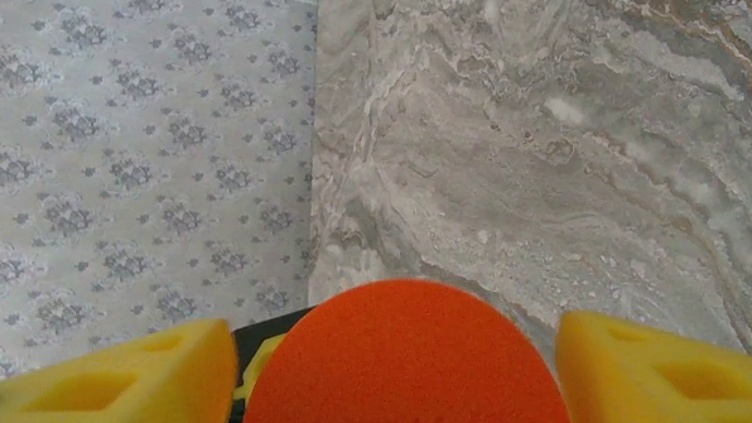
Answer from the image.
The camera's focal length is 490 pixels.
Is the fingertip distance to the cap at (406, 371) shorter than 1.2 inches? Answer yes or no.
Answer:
Yes
